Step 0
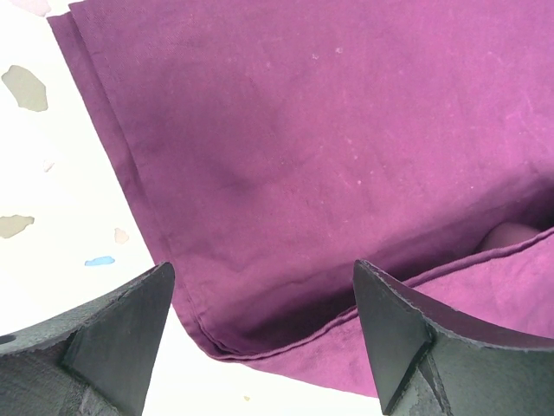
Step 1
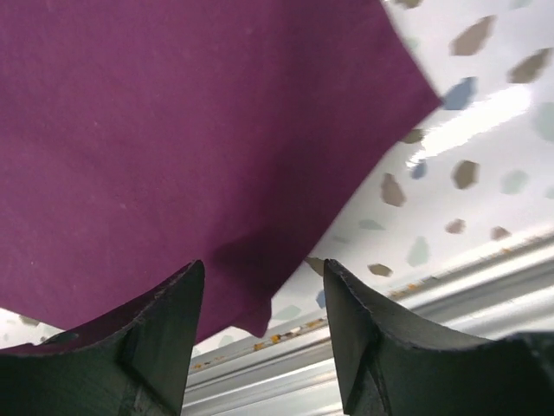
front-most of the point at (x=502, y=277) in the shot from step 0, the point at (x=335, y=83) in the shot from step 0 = point at (x=335, y=83) in the shot from step 0
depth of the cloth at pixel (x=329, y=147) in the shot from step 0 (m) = 0.202
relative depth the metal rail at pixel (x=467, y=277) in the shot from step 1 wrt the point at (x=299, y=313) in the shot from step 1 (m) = -0.035
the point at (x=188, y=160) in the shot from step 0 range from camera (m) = 0.181
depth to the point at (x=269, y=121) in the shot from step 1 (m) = 0.185
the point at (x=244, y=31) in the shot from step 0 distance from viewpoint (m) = 0.167
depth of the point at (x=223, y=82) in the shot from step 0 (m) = 0.173
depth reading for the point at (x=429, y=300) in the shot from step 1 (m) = 0.215
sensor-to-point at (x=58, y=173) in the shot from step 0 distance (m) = 0.169
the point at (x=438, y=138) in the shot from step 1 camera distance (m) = 0.181
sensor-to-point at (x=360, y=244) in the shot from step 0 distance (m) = 0.235
